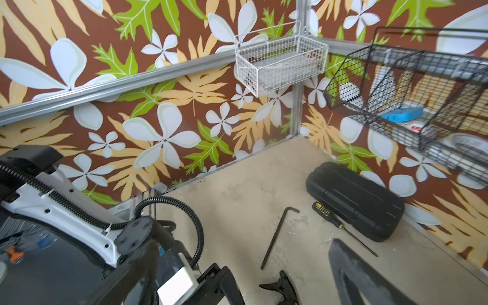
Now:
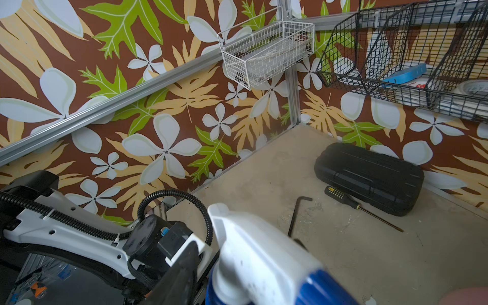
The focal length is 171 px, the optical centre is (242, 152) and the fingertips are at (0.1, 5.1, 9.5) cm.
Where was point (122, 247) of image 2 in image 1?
[113, 240]
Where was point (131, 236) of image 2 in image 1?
[124, 232]
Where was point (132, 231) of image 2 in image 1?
[124, 224]
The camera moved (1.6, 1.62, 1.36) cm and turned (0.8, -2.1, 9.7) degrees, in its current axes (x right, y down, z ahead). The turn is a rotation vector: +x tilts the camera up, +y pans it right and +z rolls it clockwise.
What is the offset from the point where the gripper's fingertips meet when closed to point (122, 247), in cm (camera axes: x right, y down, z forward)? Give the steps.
Same point in image 1: (113, 240)
Lens distortion: small
With the camera's turn undone = (113, 240) rotated by (-0.8, 2.1, -9.7) degrees = (138, 260)
Disparity in x = 138 − 122 = 16 px
Pixels from centre = 138 − 242 = -104 px
Depth = (focal length × move right − pixels from centre × move ahead) / disparity = (171 × 1.6 − (-104) × 1.36) / 16 = (273.6 − (-141.44)) / 16 = 415.04 / 16 = 25.9 cm
Right of the camera ≈ -18.2 cm
Down from the camera ≈ 13.5 cm
From the fingertips = (right, down, depth) − fingertips = (-18.2, 13.5, 25.9) − (0.1, 5.1, 9.5) = (-18.3, 8.4, 16.4) cm
Is that point where the fingertips would close? no
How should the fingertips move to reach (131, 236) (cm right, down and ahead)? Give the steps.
Same point in image 1: (124, 232)
Lens distortion: small
With the camera's turn undone = (124, 232) rotated by (-0.8, 2.1, -9.7) degrees = (147, 251)
Disparity in x = 147 − 131 = 16 px
Pixels from centre = 147 − 242 = -95 px
Depth = (focal length × move right − pixels from centre × move ahead) / disparity = (171 × 1.6 − (-95) × 1.36) / 16 = (273.6 − (-129.2)) / 16 = 402.8 / 16 = 25.2 cm
Right of the camera ≈ -16.4 cm
Down from the camera ≈ 11.6 cm
From the fingertips = (right, down, depth) − fingertips = (-16.4, 11.6, 25.2) − (0.1, 5.1, 9.5) = (-16.5, 6.5, 15.7) cm
Is that point where the fingertips would close? no
